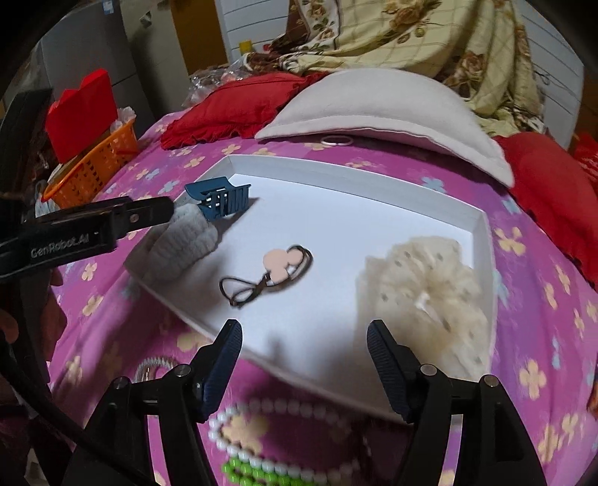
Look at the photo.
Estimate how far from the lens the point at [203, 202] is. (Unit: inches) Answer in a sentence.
Looking through the camera, the point at [203, 202] is about 8.4 inches away.

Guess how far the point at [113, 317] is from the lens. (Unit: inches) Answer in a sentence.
Relative to the camera, the point at [113, 317] sits at a depth of 7.7 inches.

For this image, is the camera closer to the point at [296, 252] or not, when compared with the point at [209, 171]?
Yep.

